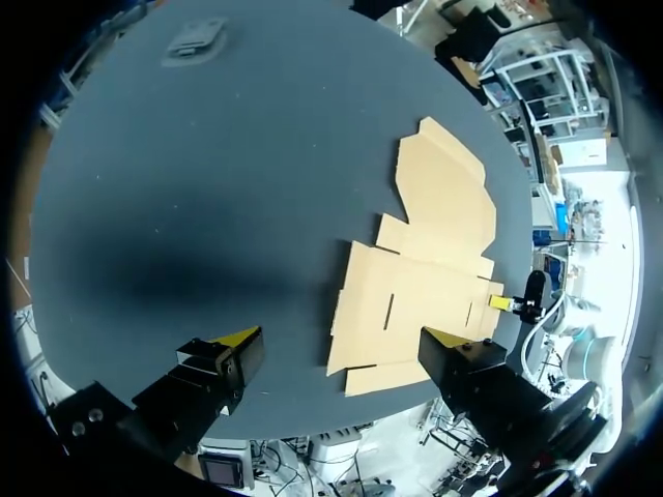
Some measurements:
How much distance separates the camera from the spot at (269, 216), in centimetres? 18.6 centimetres
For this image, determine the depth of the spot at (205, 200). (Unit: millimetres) 159 millimetres
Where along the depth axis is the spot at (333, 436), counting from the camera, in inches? 30.9 inches
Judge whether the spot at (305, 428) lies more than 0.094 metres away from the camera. yes
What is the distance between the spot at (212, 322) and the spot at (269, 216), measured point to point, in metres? 0.110 metres
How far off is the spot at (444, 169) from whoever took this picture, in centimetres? 29.5 centimetres
